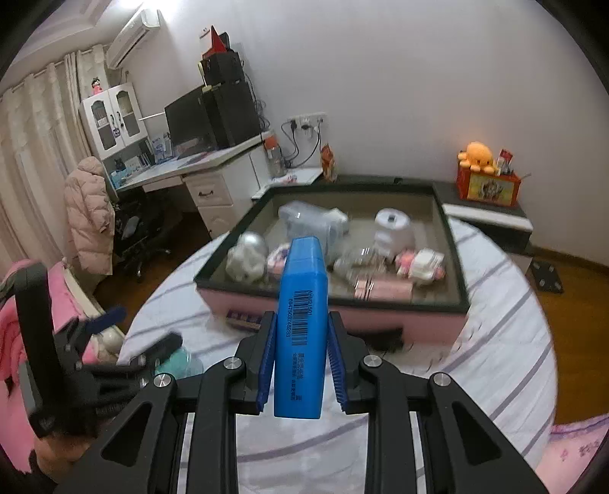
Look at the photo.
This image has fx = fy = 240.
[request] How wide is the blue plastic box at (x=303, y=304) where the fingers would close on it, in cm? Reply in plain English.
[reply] Width-wise, the blue plastic box at (x=303, y=304) comes in at 2.4 cm.
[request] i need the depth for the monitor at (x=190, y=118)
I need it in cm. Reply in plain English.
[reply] The depth of the monitor at (x=190, y=118) is 127.4 cm.
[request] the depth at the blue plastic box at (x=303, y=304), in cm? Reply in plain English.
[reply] The estimated depth of the blue plastic box at (x=303, y=304) from the camera is 11.1 cm.
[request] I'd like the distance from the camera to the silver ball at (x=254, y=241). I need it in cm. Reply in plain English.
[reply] The camera sees the silver ball at (x=254, y=241) at a depth of 30.0 cm.
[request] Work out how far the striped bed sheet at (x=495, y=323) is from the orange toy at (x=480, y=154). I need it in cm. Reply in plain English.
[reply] The 3D distance between the striped bed sheet at (x=495, y=323) and the orange toy at (x=480, y=154) comes to 99.5 cm.
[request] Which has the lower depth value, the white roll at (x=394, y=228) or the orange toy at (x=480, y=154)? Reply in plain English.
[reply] In this photo, of the white roll at (x=394, y=228) and the orange toy at (x=480, y=154), the one closer to the camera is the white roll.
